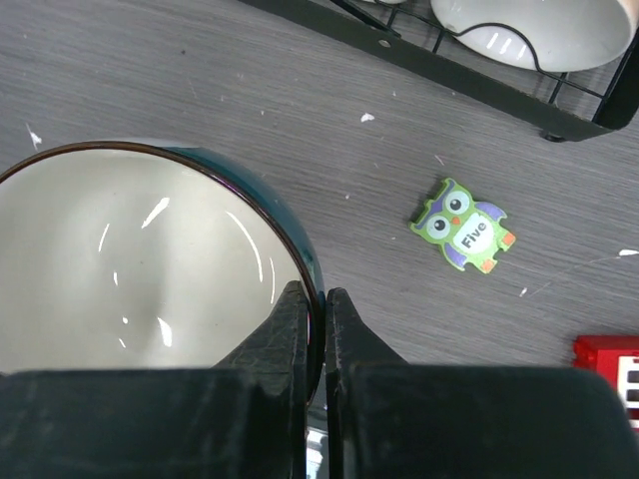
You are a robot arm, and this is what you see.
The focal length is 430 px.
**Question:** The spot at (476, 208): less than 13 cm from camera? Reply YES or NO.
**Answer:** NO.

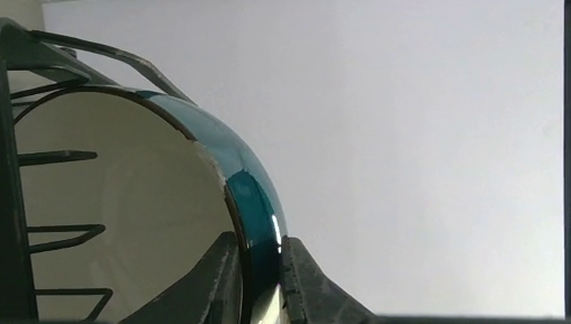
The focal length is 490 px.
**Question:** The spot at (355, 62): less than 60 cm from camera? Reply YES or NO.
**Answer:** NO.

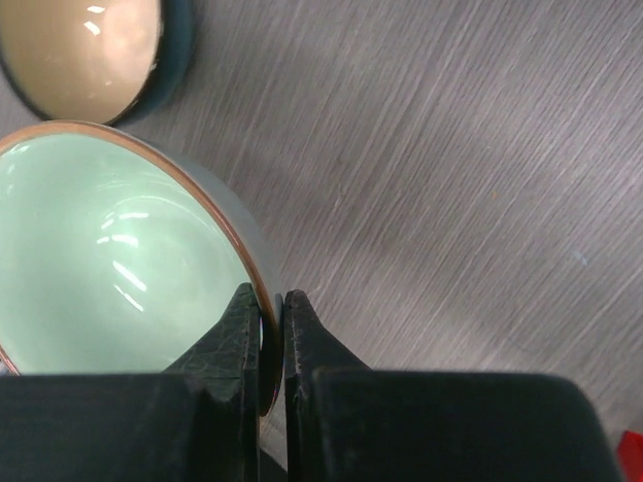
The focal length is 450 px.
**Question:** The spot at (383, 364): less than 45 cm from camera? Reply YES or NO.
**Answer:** YES.

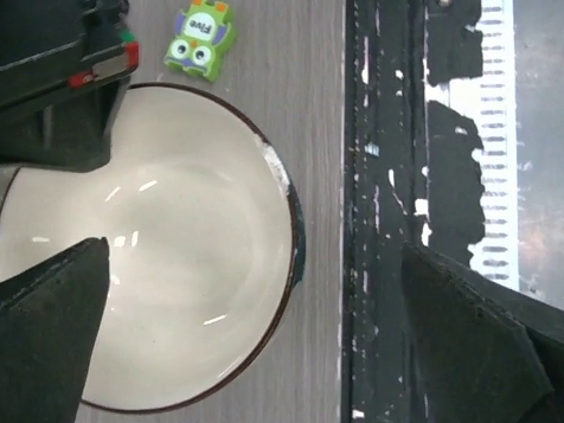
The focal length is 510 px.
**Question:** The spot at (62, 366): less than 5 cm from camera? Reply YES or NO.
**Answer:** NO.

